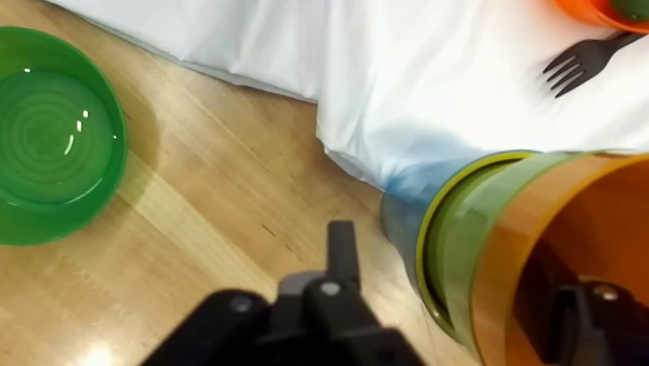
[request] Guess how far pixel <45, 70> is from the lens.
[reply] 360 millimetres
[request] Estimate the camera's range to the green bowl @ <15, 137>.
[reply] 364 millimetres
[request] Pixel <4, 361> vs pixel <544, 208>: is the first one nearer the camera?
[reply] no
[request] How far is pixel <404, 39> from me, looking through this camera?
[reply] 375 millimetres
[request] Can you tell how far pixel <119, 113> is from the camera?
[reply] 334 millimetres
